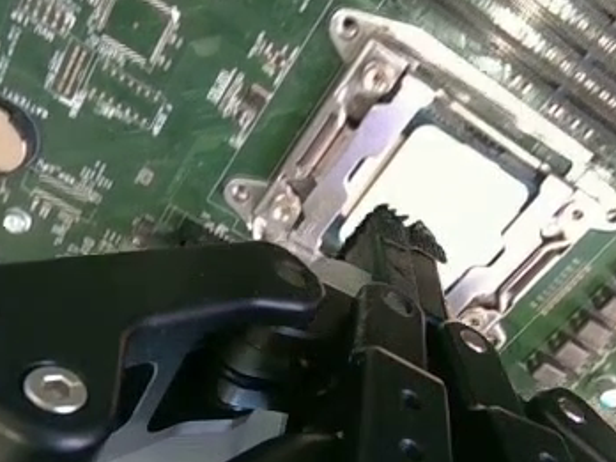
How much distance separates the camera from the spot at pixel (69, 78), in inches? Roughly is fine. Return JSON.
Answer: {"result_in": 8}
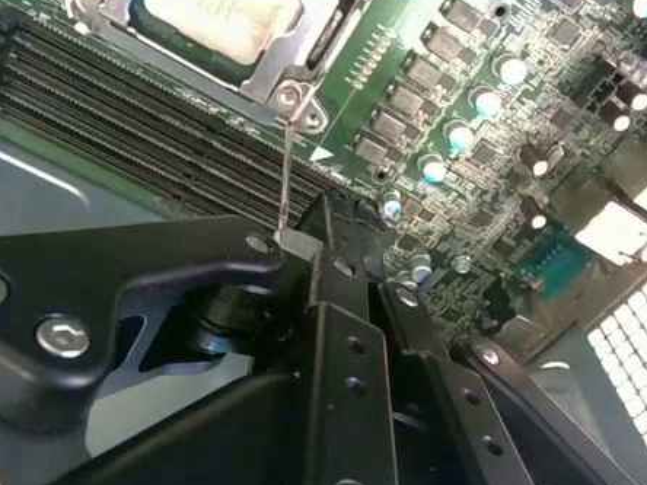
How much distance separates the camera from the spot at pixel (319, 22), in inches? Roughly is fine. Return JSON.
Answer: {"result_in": 7}
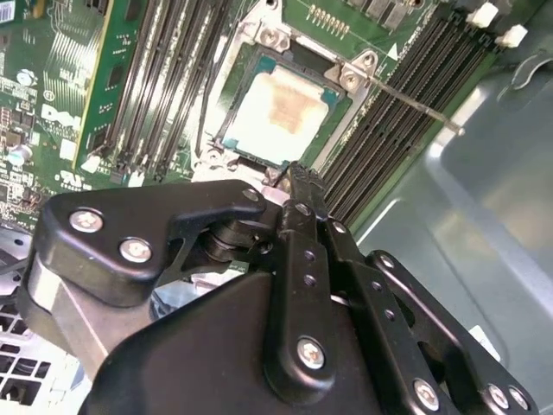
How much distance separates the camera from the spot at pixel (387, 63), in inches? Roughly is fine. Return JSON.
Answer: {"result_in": 7}
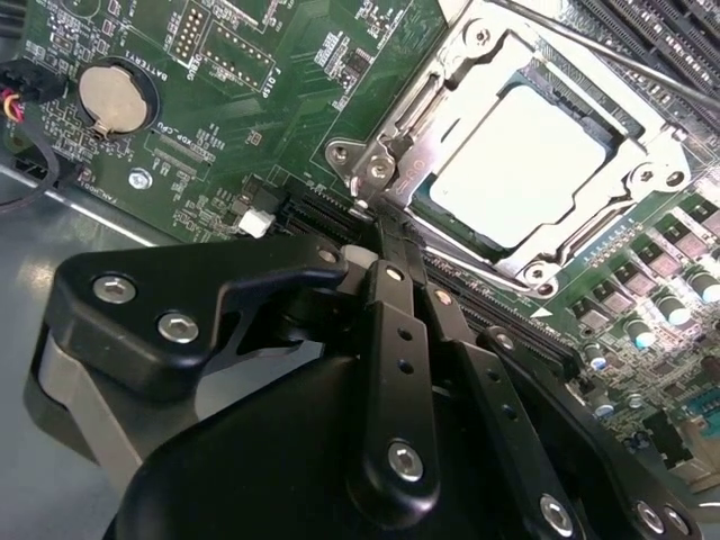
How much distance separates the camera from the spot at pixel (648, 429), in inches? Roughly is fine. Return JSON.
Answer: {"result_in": 8}
